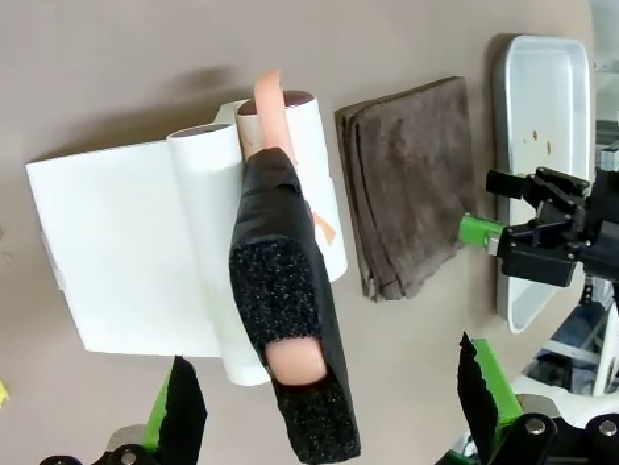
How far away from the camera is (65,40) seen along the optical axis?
199 millimetres

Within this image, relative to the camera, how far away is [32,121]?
197mm

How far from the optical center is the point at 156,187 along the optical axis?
187 millimetres

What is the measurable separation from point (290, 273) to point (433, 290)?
1.208ft

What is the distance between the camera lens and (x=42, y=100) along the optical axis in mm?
198

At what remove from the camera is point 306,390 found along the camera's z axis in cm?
13.0

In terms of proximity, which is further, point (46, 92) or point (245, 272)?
point (46, 92)

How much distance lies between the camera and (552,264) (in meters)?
0.328

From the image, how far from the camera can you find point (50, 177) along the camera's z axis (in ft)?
0.649

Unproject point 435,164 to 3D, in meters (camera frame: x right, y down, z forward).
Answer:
(0.110, -0.060, 0.404)

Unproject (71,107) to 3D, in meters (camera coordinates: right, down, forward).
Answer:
(-0.117, -0.062, 0.209)

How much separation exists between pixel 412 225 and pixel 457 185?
77 mm

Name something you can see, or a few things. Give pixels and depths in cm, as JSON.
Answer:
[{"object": "handle", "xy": [296, 361], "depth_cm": 12.7}]

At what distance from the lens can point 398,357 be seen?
435 millimetres

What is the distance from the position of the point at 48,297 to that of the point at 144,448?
152 mm

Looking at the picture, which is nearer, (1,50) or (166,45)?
(1,50)

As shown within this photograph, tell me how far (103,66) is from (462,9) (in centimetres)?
35.0

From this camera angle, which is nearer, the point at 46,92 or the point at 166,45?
the point at 46,92
